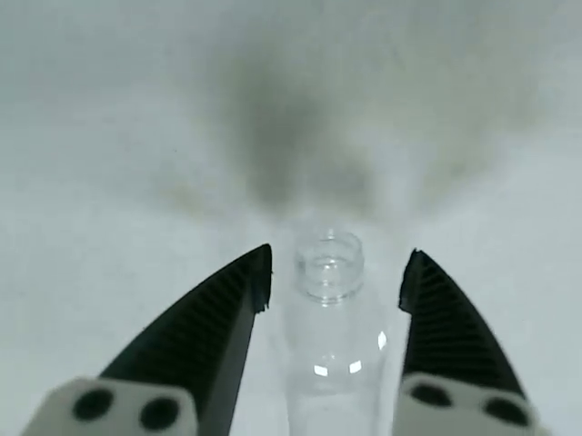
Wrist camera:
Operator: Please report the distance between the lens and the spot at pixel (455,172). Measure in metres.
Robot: 0.146 metres
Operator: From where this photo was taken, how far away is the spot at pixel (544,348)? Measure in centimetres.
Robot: 19.8 centimetres
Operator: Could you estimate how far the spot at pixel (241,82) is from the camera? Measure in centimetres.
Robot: 12.6 centimetres
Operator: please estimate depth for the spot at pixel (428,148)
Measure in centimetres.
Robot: 14.0 centimetres
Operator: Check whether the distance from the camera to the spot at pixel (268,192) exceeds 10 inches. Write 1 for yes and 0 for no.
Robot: 0
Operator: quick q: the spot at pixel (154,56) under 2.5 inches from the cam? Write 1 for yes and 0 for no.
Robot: 0
